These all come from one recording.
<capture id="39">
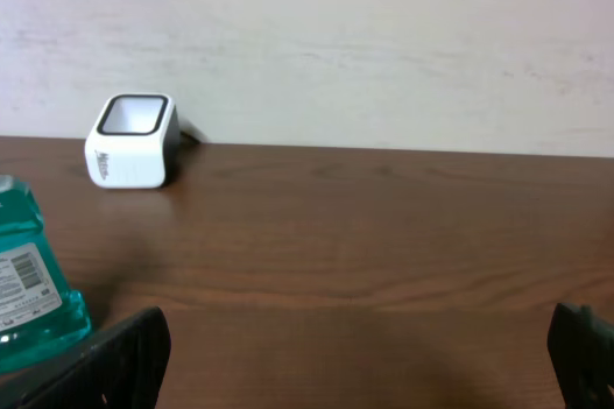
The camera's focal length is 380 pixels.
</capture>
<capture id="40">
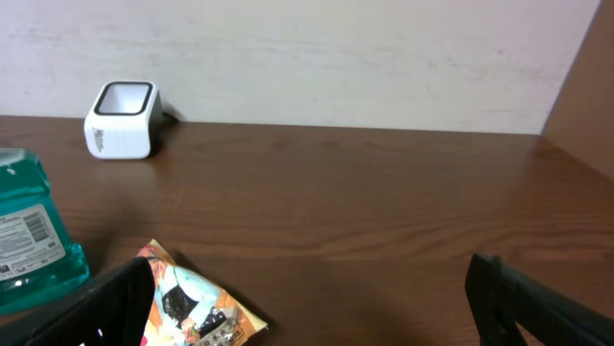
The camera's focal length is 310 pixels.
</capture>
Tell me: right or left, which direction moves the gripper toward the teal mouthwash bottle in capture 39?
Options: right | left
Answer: left
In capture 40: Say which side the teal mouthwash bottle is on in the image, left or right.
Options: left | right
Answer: left
